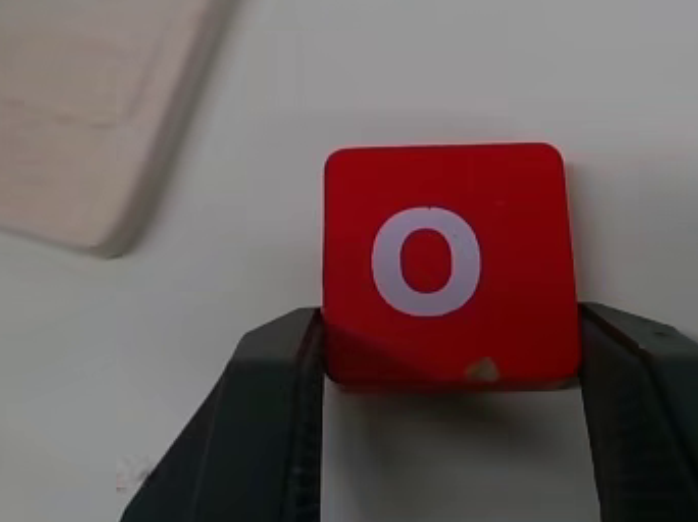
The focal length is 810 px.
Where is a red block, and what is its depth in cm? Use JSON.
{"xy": [447, 243], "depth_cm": 9.9}
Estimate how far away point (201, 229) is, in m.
0.123
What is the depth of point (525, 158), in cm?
10.2
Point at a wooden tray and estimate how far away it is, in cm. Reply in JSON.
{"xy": [13, 94], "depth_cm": 13.0}
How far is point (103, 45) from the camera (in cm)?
13.0
